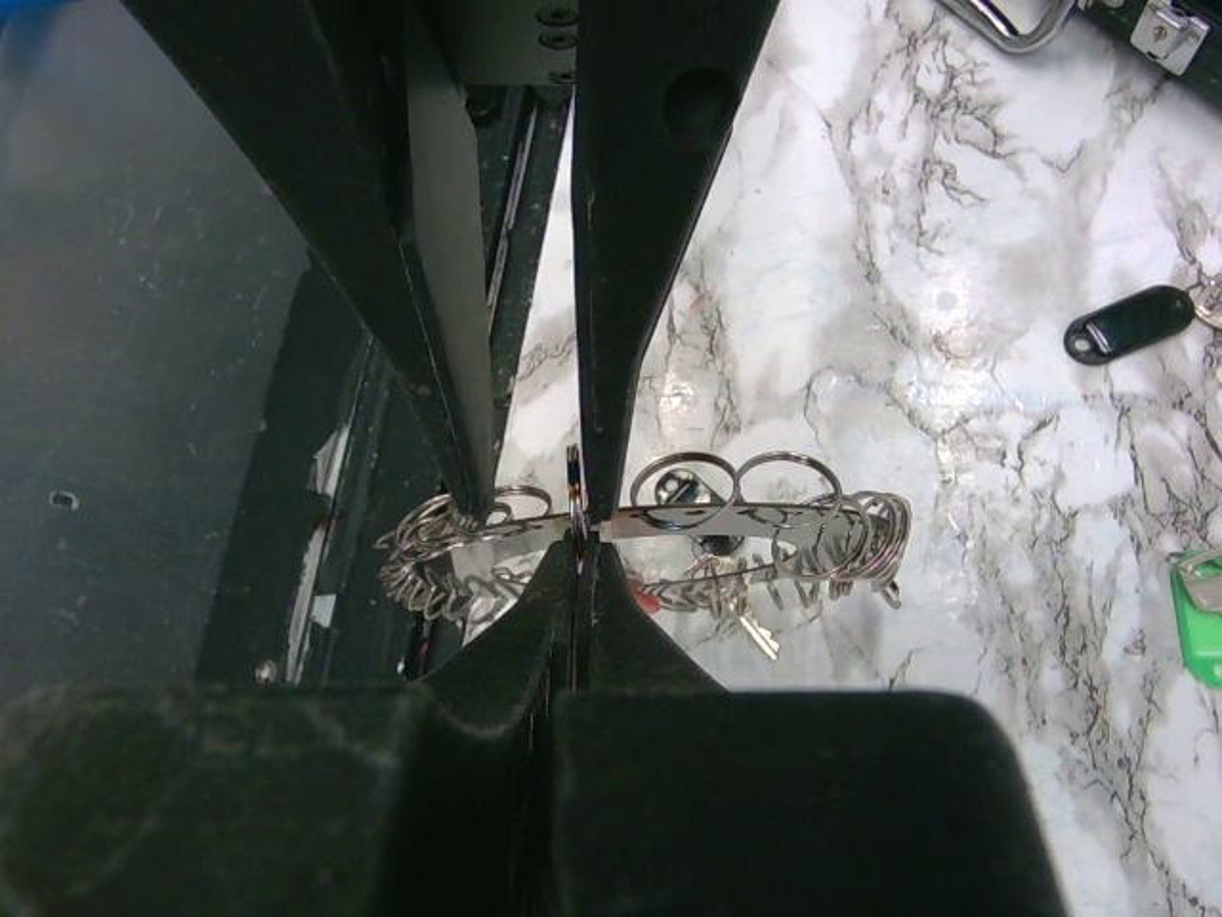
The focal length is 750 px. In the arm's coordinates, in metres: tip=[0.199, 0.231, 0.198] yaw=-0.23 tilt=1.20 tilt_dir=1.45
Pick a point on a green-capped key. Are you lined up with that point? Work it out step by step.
Green-capped key: pixel (1190, 612)
Spot straight below the gripper: (720, 638)
Offset right in the picture ~ 0.174 m
Offset up in the picture ~ 0.003 m
Picture right, in the arm's axes = (cos(yaw), sin(yaw)) = (cos(-0.23), sin(-0.23)) = (0.974, -0.228)
Picture up, in the arm's axes = (-sin(yaw), cos(yaw)) = (0.228, 0.974)
Move = offset right * picture right + offset up * picture up = 0.174 * (0.974, -0.228) + 0.003 * (0.228, 0.974) = (0.170, -0.037) m
Target = tip + move = (0.199, 0.231) + (0.170, -0.037) = (0.369, 0.194) m
Distance to move = sqrt(0.170**2 + (-0.037)**2) = 0.174 m
Lined up (within 0.02 m)? 0.174 >= 0.02, so no
